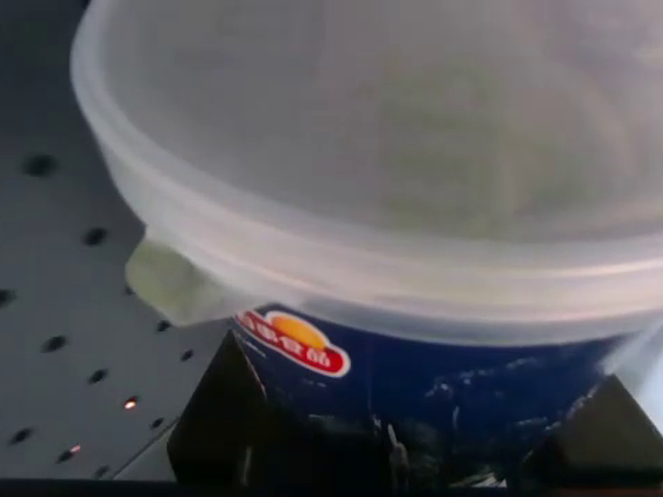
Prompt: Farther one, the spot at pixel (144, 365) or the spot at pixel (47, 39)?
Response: The spot at pixel (144, 365) is the farther one.

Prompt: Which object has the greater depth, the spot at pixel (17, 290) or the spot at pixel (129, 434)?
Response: The spot at pixel (129, 434) is more distant.

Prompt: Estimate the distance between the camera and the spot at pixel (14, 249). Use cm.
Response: The camera is 10.5 cm from the spot at pixel (14, 249).

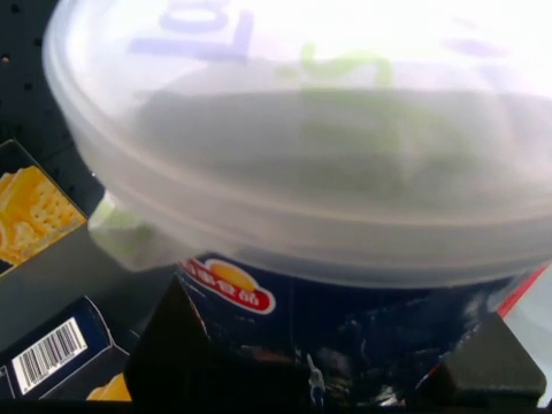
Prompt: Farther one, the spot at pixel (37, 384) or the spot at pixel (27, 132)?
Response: The spot at pixel (27, 132) is the farther one.

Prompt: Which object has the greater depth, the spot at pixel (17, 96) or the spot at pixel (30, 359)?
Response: The spot at pixel (17, 96) is more distant.

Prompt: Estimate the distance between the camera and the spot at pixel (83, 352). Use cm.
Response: The camera is 16.4 cm from the spot at pixel (83, 352).

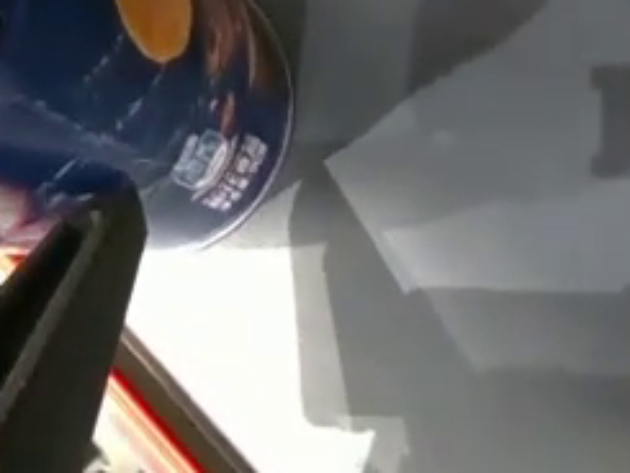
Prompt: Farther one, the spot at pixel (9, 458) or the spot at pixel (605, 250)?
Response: The spot at pixel (605, 250) is the farther one.

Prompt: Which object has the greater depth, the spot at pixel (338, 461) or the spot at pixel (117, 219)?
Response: The spot at pixel (338, 461) is more distant.

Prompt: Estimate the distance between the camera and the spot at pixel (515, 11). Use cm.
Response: The camera is 20.3 cm from the spot at pixel (515, 11).

